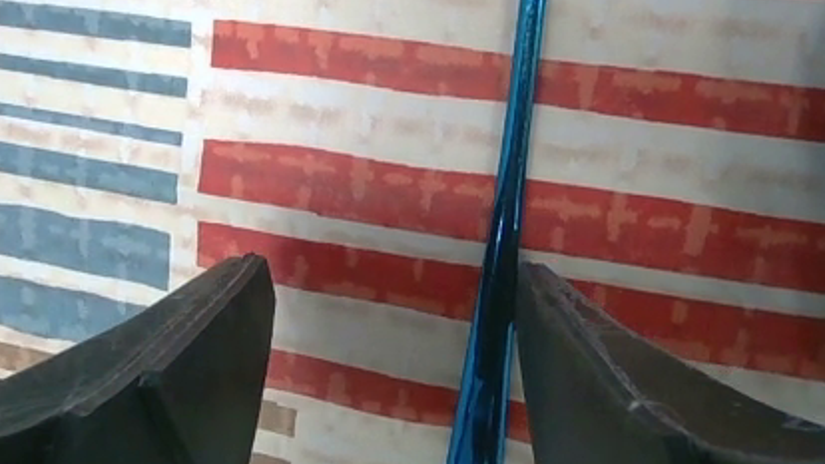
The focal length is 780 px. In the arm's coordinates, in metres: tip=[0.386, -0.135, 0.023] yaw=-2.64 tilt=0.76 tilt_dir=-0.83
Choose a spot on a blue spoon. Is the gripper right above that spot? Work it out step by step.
Blue spoon: at (475, 453)
Going straight down, the gripper lands at: (392, 262)
Gap right in the picture ≈ 0.017 m
Gap up in the picture ≈ -0.039 m
Picture right, in the arm's axes = (cos(yaw), sin(yaw)) = (cos(-2.64), sin(-2.64)) = (-0.877, -0.481)
Picture up, in the arm's axes = (-sin(yaw), cos(yaw)) = (0.481, -0.877)
Move = gap right * picture right + gap up * picture up = 0.017 * (-0.877, -0.481) + (-0.039) * (0.481, -0.877) = (-0.034, 0.026) m
Goal = tip + move = (0.386, -0.135) + (-0.034, 0.026) = (0.352, -0.109) m
Distance to move = sqrt((-0.034)^2 + 0.026^2) = 0.043 m
Lined up (within 0.02 m)? 0.043 >= 0.02, so no
